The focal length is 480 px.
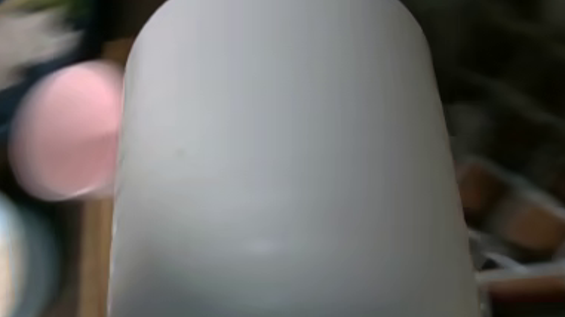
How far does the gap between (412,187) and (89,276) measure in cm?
33.0

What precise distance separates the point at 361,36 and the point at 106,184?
216mm

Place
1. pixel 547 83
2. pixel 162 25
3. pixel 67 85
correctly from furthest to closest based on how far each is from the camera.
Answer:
pixel 67 85 → pixel 547 83 → pixel 162 25

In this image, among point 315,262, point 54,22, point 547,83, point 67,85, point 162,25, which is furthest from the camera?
point 54,22

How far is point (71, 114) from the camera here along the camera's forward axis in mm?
298

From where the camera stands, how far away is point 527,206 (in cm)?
25.7

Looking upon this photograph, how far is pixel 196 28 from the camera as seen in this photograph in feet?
0.271

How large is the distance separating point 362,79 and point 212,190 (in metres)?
0.030

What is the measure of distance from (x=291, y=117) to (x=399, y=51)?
2.7 cm

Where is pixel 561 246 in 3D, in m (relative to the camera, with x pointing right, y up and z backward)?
(0.146, -0.046, -0.246)

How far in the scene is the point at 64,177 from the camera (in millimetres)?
287

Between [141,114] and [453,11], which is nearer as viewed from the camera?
[141,114]

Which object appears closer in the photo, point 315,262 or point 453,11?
point 315,262

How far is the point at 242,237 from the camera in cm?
6.5

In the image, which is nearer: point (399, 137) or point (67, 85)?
point (399, 137)

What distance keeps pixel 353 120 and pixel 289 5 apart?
0.078ft

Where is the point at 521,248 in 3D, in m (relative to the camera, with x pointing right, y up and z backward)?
(0.129, -0.049, -0.256)

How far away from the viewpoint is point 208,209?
6.7 centimetres

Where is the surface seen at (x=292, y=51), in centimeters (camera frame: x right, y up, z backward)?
(0.2, 1.7, -7.7)

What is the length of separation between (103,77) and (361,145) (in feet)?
0.789

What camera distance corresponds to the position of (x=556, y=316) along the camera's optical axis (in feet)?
0.786

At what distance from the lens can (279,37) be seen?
7.8 centimetres

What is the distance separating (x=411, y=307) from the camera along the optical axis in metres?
0.063
